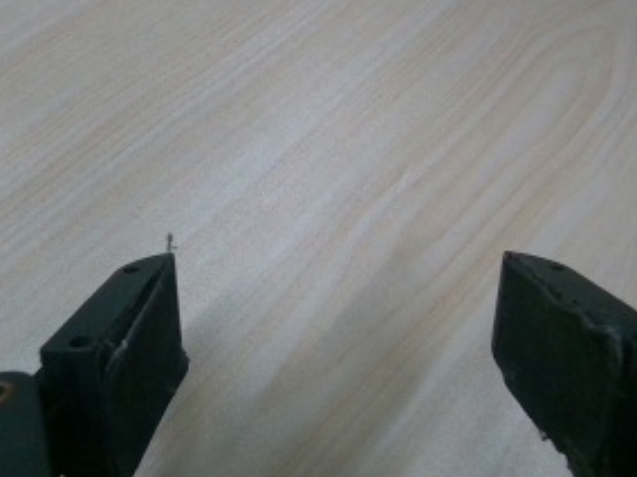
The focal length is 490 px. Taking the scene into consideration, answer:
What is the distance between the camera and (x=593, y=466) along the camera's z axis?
0.07m

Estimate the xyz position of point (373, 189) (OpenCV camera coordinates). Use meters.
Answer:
(0.016, -0.014, 0.141)

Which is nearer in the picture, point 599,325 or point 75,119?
point 599,325

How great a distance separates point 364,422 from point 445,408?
2.1cm

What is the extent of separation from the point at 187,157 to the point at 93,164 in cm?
2.5

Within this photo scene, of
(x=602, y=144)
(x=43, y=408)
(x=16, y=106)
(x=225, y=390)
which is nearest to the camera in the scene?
(x=43, y=408)

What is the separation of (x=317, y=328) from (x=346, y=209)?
3.5cm

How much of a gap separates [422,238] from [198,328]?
0.214 feet

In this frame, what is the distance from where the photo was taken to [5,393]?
60 millimetres

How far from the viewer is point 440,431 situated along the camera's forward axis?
11.7 cm

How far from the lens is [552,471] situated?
117 mm

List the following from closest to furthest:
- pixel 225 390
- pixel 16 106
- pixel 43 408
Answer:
pixel 43 408
pixel 225 390
pixel 16 106

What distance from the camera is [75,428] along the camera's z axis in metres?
0.06

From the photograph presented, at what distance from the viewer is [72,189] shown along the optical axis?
4.99 inches

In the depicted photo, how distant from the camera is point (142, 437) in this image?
7.4 cm

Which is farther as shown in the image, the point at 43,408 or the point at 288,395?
the point at 288,395

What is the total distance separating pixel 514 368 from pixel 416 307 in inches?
1.59

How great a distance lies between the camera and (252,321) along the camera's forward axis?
0.12 metres

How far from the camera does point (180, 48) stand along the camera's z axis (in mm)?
151

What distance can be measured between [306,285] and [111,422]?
6.9 cm

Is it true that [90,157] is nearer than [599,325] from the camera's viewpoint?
No

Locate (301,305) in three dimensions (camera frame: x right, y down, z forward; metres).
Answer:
(-0.004, 0.017, 0.124)

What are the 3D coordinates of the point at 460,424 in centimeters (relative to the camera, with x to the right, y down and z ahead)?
(3.4, 4.5, 11.8)
